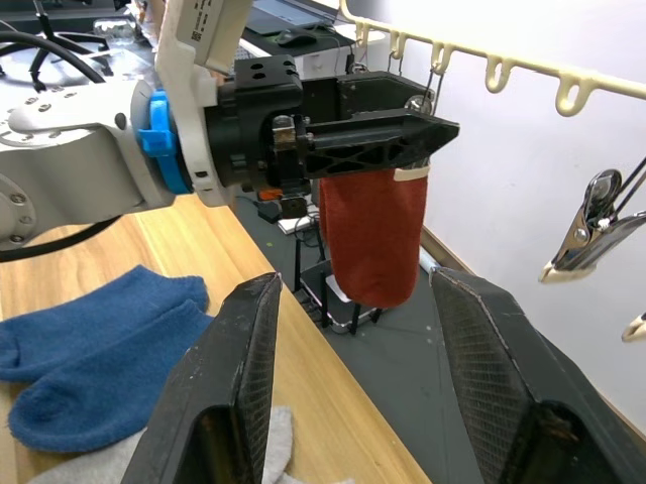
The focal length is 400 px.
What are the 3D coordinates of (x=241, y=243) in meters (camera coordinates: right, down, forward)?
(-0.093, 0.004, 0.438)

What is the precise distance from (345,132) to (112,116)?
0.10 m

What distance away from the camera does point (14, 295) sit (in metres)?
0.37

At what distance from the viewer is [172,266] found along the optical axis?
1.328ft

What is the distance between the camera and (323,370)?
0.33 metres

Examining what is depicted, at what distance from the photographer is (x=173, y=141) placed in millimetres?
168

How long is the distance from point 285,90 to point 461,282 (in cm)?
10.8

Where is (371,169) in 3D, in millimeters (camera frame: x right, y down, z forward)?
(21, -31, 177)

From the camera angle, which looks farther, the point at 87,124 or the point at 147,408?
the point at 147,408

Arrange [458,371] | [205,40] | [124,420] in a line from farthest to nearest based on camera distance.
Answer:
[124,420] → [205,40] → [458,371]

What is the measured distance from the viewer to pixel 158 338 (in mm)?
327

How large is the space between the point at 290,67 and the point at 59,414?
0.934 ft

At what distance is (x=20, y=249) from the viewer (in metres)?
0.18

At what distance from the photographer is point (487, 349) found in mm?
70

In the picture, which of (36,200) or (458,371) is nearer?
(458,371)

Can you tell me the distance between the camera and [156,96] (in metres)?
0.18

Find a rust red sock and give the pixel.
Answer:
[377, 237]

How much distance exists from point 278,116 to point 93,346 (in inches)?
10.68
